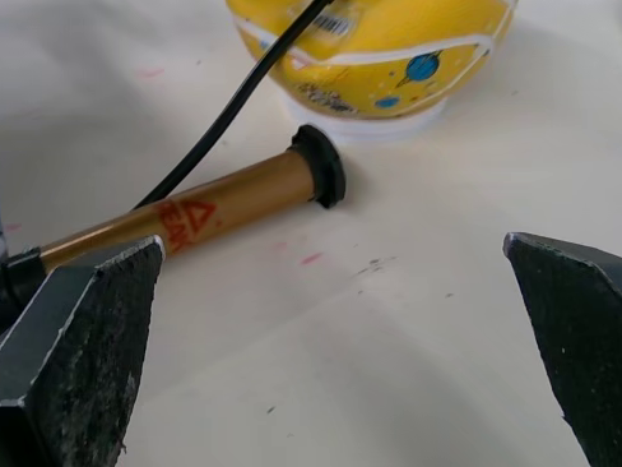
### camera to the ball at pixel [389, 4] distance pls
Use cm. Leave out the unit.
25.4

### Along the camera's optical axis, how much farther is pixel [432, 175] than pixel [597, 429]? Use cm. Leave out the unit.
22.1

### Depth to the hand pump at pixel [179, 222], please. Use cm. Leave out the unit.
23.3

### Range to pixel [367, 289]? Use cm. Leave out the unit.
24.7

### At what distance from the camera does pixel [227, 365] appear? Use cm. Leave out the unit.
22.2

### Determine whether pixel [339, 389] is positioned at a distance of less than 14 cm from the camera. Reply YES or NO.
NO.

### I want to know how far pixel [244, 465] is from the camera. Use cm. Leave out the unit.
19.4

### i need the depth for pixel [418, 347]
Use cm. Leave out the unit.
22.4

